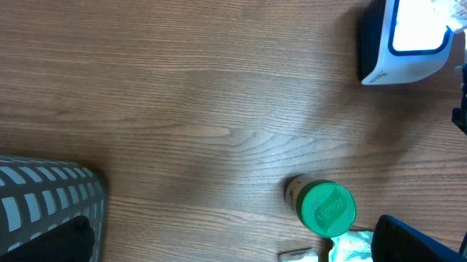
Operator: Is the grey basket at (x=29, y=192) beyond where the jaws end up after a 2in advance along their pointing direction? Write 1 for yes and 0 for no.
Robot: 1
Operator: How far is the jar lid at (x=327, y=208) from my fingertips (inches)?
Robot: 9.6in.
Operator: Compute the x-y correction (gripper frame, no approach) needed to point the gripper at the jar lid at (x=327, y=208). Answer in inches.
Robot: Right by 5.1in, down by 5.1in.
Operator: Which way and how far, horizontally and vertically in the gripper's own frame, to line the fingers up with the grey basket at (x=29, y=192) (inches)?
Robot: Left by 5.9in, down by 2.1in.
